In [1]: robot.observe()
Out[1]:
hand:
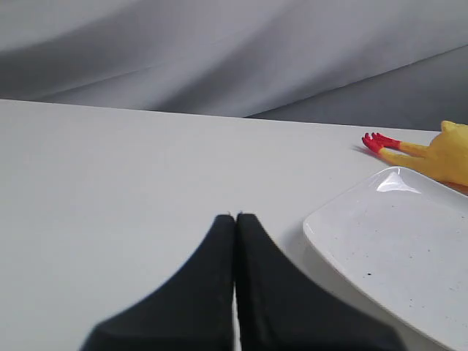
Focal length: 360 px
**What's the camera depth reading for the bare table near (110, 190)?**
471 mm

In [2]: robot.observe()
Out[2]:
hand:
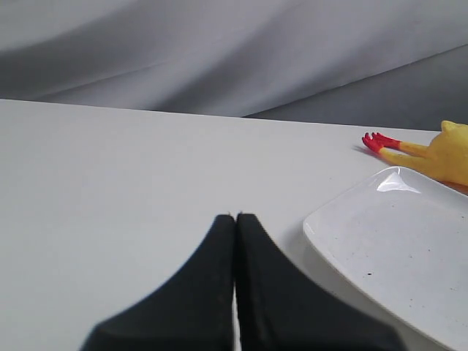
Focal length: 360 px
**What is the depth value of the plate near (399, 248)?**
387 mm

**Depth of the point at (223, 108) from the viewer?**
890 mm

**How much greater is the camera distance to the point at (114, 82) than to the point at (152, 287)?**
551 mm

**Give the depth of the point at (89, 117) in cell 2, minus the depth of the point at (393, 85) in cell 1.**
-174 mm

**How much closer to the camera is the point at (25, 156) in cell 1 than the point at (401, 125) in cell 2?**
349 mm

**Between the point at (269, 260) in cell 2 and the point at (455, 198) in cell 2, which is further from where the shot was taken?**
The point at (455, 198) in cell 2

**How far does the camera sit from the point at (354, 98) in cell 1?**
861 mm

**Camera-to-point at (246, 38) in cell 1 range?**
798 mm

